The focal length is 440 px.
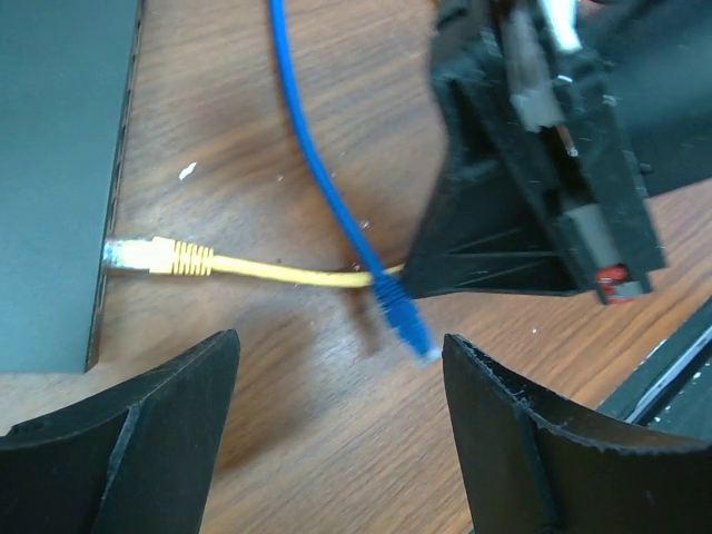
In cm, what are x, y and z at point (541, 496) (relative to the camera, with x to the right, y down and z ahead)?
(2.9, 3.7, 7.0)

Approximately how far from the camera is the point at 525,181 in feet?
0.395

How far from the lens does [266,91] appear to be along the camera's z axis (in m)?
0.203

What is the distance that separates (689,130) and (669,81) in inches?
0.50

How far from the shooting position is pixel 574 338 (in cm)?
27.4

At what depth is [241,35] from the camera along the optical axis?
20.0 cm

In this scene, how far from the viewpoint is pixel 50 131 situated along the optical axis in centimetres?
14.4

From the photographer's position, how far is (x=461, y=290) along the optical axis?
0.613ft

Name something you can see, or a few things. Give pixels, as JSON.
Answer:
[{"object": "blue cable", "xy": [306, 134]}]

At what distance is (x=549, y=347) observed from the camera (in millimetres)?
264

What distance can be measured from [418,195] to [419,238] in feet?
0.237

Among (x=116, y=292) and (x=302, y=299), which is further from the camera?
(x=302, y=299)

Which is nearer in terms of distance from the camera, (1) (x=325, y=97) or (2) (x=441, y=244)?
(2) (x=441, y=244)

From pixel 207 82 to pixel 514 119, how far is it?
14.4 cm

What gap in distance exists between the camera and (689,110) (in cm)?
9.8

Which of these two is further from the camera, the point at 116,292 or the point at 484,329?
the point at 484,329

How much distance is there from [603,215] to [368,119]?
0.142 metres

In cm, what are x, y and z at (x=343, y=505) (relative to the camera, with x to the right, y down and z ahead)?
(-0.9, 11.1, 20.3)
